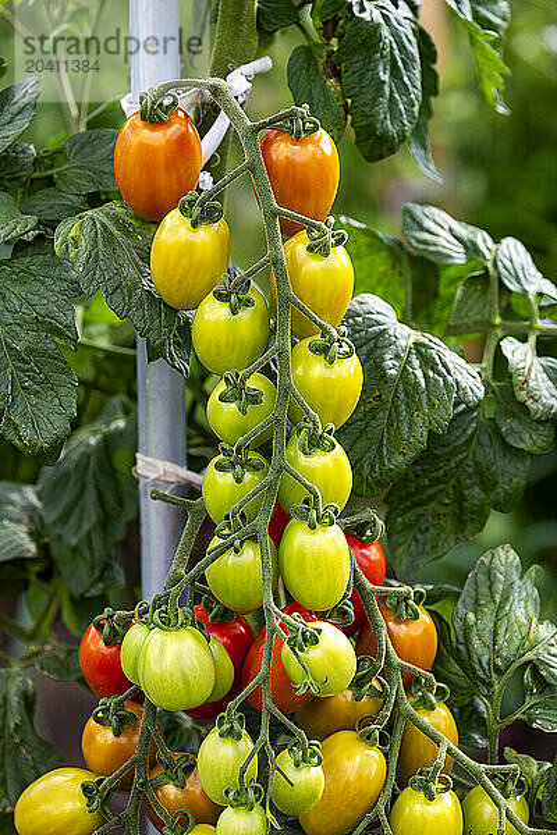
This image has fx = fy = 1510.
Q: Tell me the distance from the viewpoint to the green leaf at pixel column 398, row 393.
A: Maybe 23.8 in.
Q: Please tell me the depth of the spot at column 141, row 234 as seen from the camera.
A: The depth is 22.0 in.
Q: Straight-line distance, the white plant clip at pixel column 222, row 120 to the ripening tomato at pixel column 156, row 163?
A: Around 2.1 in.
